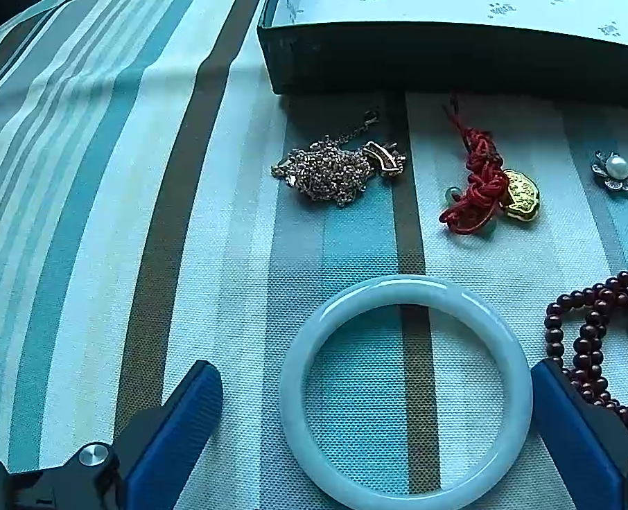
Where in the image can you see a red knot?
[487,188]

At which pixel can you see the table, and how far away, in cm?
[30, 195], 17.3 cm

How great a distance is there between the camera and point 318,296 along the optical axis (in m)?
0.131

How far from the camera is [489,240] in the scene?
133mm

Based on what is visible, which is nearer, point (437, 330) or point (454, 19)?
point (437, 330)

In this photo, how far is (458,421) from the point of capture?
4.20 inches

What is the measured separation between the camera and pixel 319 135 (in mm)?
164

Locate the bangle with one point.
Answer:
[405, 397]

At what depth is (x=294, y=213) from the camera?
14.7 cm

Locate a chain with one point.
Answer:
[338, 167]

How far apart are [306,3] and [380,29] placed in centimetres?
10.3

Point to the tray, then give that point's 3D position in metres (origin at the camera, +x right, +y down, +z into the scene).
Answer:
(515, 66), at (0.081, -0.079, 0.150)

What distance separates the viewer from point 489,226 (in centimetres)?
13.5

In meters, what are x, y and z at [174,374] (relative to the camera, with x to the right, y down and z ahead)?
(-0.044, 0.037, 0.124)

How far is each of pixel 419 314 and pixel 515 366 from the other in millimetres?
33

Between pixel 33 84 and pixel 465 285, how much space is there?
0.287 m

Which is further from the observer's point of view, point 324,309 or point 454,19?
point 454,19

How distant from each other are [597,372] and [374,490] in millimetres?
73

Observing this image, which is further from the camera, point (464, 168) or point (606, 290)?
point (464, 168)

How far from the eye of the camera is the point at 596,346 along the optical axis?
104 mm

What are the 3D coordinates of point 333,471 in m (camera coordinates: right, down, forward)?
(0.003, 0.055, 0.099)

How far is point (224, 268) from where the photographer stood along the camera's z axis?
140 millimetres
